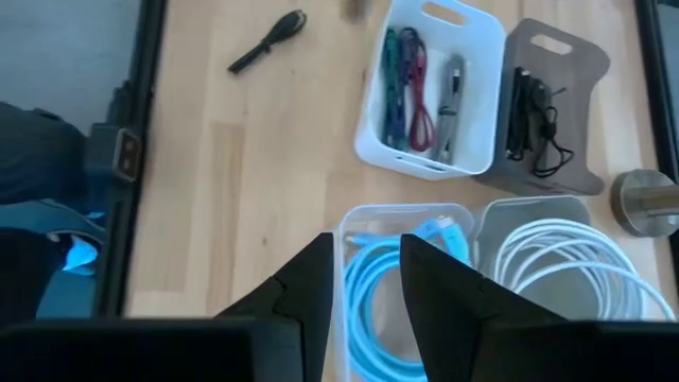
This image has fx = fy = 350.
Question: By how much, and which way, is the white bin at <472, 40> off to the side of the gripper?
Answer: right 6 inches

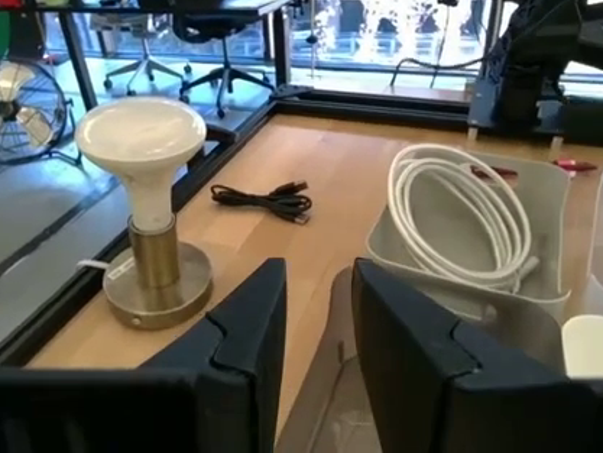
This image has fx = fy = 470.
Question: By how much, and which way, is the lamp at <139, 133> off to the side of the gripper?
Answer: left 4 inches

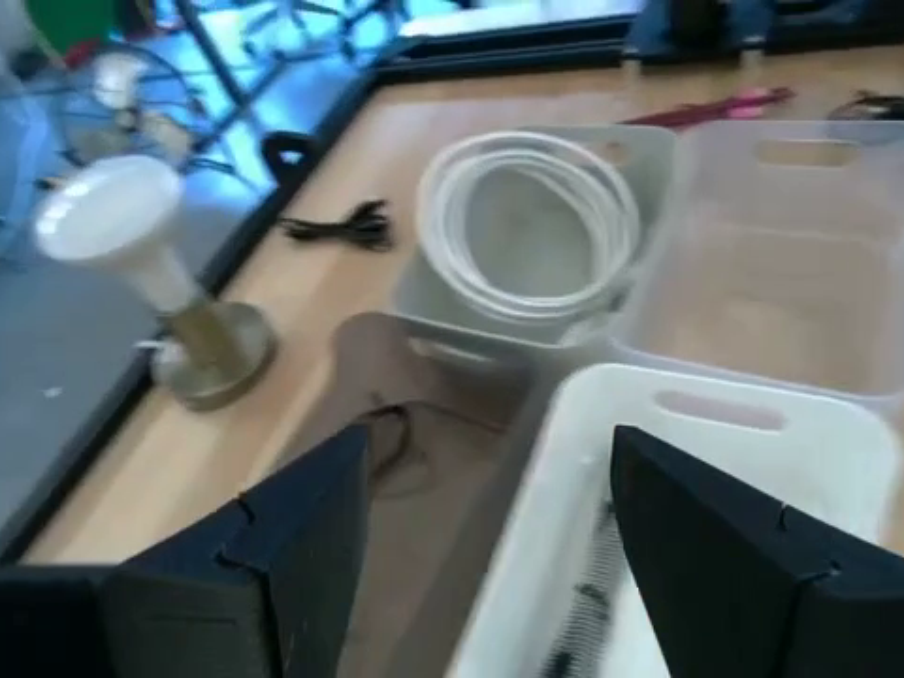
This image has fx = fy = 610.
Question: By how much, and which way, is the lamp at <102, 226> off to the side of the gripper?
Answer: left 8 inches

